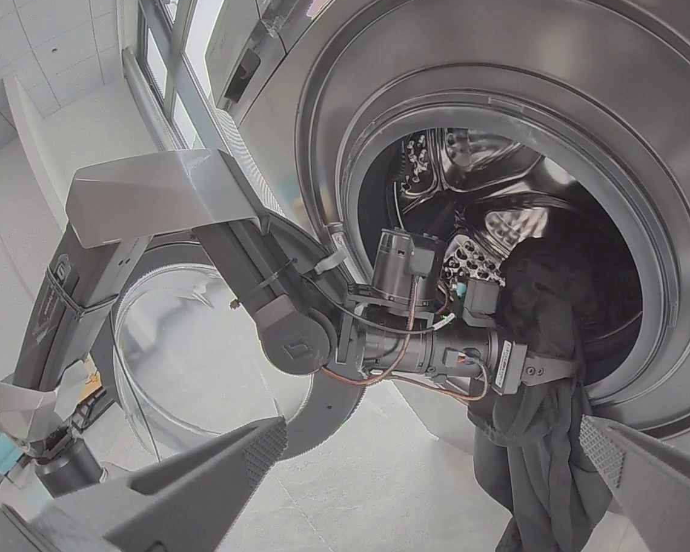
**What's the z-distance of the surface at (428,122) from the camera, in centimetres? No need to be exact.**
It's 19 centimetres away.

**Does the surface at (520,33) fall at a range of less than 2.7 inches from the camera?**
no

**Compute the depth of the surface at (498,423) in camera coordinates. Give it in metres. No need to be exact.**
That's 0.26 metres.

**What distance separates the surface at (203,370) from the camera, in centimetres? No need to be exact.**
Maybe 44 centimetres.

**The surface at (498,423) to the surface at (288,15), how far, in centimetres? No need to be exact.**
Approximately 40 centimetres.

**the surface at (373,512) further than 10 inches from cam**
yes

